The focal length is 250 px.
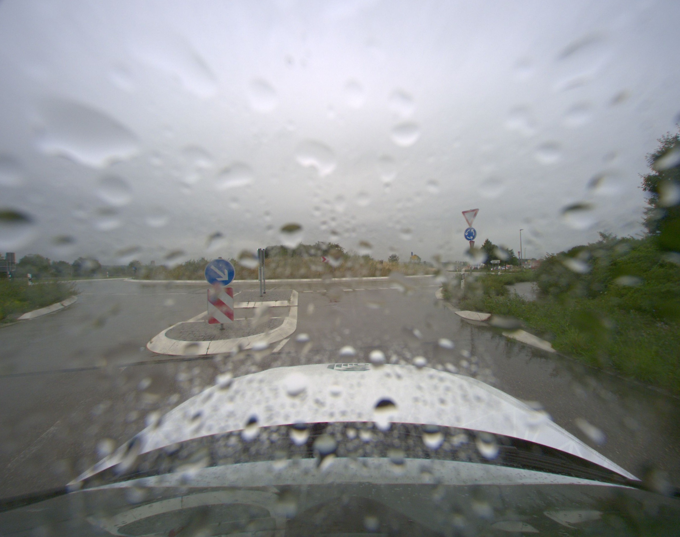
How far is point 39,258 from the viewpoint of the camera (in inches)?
1833

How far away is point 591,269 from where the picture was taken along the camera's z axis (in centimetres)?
1086

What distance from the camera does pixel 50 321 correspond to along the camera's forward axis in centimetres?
775

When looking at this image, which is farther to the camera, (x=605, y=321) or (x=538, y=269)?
(x=538, y=269)

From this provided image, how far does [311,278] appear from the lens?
22193 mm

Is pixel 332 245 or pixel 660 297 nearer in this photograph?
pixel 660 297

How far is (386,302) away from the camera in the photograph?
966 cm

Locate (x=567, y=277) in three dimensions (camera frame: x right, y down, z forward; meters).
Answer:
(9.47, 0.43, 10.85)

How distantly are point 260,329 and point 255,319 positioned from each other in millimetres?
252

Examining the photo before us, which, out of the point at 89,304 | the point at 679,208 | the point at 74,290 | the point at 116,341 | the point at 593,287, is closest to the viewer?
the point at 116,341

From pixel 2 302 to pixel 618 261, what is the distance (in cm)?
2014

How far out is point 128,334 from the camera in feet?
19.9

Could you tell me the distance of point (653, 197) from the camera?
7.75 m

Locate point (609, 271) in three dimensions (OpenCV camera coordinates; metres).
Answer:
(9.75, 0.16, 9.36)

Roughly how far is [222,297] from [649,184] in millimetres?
13459

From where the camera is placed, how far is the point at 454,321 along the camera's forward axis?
265 inches

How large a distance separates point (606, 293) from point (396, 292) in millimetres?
7672

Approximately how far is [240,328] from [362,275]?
18.7 m

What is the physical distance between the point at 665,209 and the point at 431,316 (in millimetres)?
8549

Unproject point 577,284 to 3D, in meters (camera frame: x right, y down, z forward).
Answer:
(9.30, 0.67, 10.18)

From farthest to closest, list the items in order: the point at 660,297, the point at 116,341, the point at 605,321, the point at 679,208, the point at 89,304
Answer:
the point at 89,304
the point at 679,208
the point at 660,297
the point at 116,341
the point at 605,321

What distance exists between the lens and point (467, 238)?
11.6m

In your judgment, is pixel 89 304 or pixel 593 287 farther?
pixel 89 304
